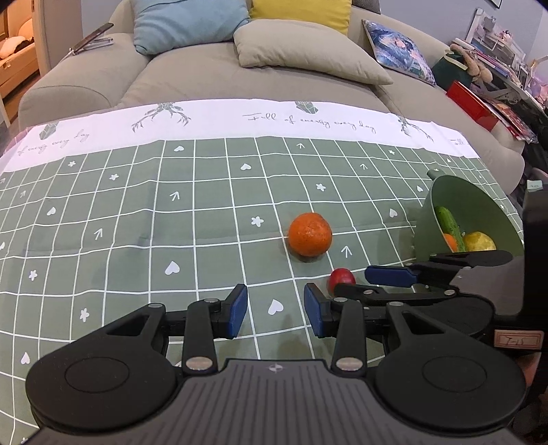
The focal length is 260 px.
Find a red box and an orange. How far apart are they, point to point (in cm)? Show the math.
Red box: pixel (476, 106), depth ≈ 75.4 cm
Orange: pixel (310, 234), depth ≈ 24.8 cm
Offset in the image plane ≈ 99.4 cm
Depth offset = 75.4 - 24.8 = 50.6 cm
Straight-line distance = sqrt(offset in the image plane^2 + depth offset^2) = sqrt(99.4^2 + 50.6^2) = 111.5 cm
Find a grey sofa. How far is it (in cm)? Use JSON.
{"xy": [192, 79], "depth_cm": 52.2}
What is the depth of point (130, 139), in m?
0.358
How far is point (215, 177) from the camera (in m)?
0.327
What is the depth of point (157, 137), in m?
0.366
